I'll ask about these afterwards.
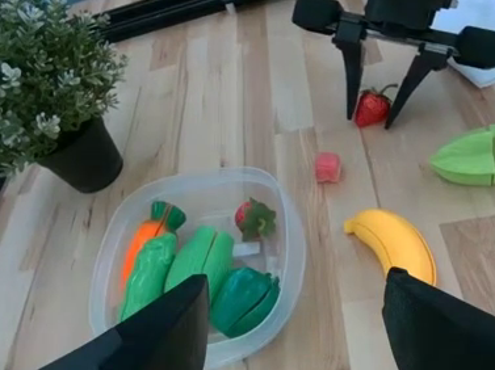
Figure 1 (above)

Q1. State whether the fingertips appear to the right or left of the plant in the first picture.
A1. Right.

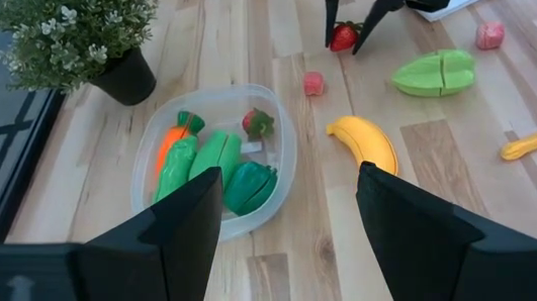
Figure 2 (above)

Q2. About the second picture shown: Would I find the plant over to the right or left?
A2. Left.

